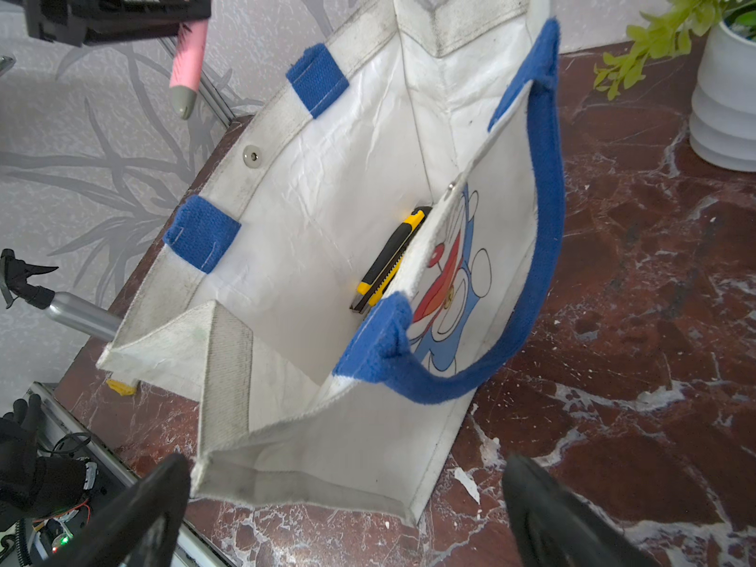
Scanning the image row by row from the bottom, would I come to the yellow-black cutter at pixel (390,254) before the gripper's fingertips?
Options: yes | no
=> no
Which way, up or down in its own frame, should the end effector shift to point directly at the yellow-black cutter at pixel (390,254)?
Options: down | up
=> down
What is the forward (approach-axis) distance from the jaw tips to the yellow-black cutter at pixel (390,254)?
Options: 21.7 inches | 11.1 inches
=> 11.1 inches
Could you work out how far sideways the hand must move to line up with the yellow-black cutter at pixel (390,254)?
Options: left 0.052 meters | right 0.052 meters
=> right 0.052 meters
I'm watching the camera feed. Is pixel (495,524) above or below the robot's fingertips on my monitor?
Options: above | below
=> below
